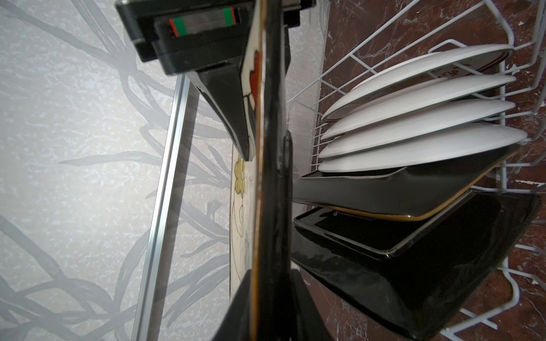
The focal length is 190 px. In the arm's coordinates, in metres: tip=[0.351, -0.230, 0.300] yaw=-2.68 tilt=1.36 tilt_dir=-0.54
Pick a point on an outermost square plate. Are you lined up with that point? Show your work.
Outermost square plate: pixel (408, 193)
Going straight down, the gripper lands at: (399, 279)
Offset right in the image ≈ 0.021 m
Offset up in the image ≈ 0.050 m
Image right, in the arm's axes = (cos(yaw), sin(yaw)) = (cos(-2.68), sin(-2.68)) = (-0.895, -0.445)
Image up, in the arm's axes = (-sin(yaw), cos(yaw)) = (0.445, -0.895)
Move = offset right × image right + offset up × image up = 0.021 × (-0.895, -0.445) + 0.050 × (0.445, -0.895) = (0.003, -0.054) m
Goal = tip + move = (0.351, -0.230) + (0.003, -0.054) = (0.354, -0.284) m
Length of the move = √(0.003² + (-0.054)²) = 0.054 m
Lined up (within 0.02 m)? 0.054 ≥ 0.02, so no
